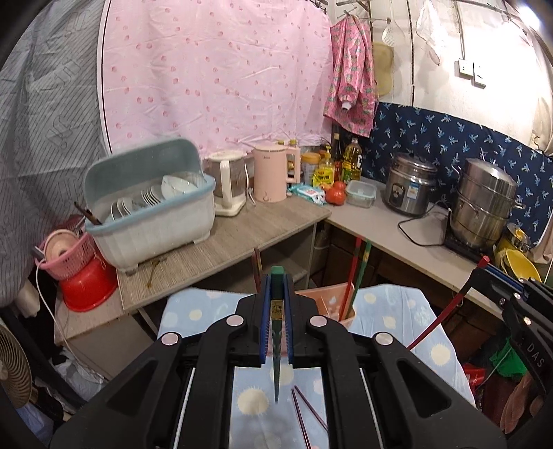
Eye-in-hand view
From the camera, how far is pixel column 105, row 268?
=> I'd say 52.1cm.
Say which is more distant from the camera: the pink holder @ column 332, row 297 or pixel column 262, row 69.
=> Pixel column 262, row 69 is the farther one.
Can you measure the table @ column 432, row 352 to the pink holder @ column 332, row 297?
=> About 31.8cm.
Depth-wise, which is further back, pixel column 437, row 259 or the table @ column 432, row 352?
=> It would be pixel column 437, row 259.
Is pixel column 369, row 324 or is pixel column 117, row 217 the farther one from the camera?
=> Farther: pixel column 117, row 217
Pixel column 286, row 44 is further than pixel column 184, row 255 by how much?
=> 17.5cm, approximately.
